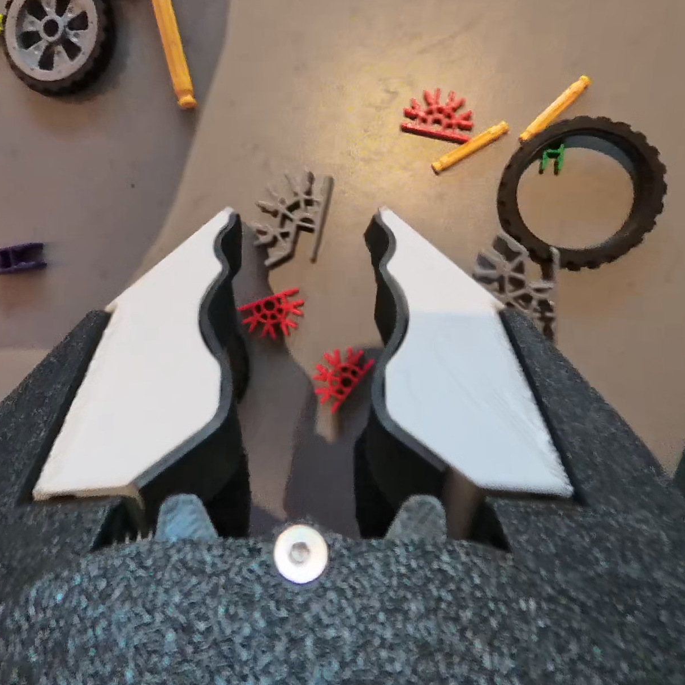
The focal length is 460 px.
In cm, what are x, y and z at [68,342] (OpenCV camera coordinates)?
(-5.2, -0.1, 8.3)

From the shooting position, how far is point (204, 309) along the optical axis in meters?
0.091

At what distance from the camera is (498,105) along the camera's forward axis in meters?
0.139

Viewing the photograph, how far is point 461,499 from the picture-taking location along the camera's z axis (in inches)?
2.72

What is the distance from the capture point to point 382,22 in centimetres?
13.7

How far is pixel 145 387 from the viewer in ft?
0.251

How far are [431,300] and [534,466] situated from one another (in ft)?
0.126

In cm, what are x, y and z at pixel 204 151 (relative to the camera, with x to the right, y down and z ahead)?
(-5.0, -6.9, 15.2)

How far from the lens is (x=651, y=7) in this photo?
0.129 metres

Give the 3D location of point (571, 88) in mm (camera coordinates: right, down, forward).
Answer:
(70, -79, 133)

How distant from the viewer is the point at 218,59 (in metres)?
0.145

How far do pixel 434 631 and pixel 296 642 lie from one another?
1.4 cm

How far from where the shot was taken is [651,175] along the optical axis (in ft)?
0.434

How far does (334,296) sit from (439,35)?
93mm

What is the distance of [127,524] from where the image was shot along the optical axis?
65 millimetres

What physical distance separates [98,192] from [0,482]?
13.0 centimetres
